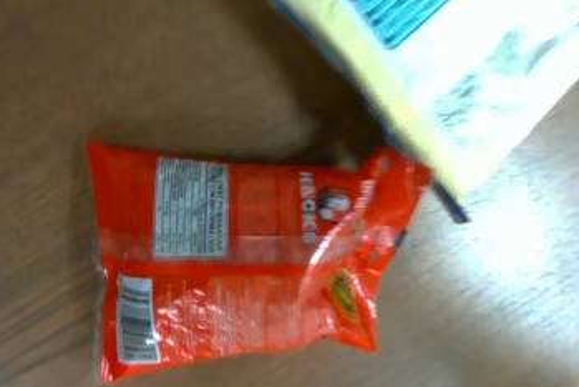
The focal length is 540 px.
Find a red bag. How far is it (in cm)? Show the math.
Position in the image: (251, 244)
Endpoints: (101, 261), (396, 244)
Apparent size = sqrt((396 - 101)**2 + (261 - 244)**2) = 295 px
True size ~ 13.8 cm
Depth = focal length * true size / apparent size = 540 * 13.8 / 295 = 25.3 cm
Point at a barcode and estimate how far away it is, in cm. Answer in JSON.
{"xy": [140, 352], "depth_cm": 24.1}
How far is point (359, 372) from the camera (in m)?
0.321
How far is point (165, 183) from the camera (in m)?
0.231
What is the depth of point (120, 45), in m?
0.231
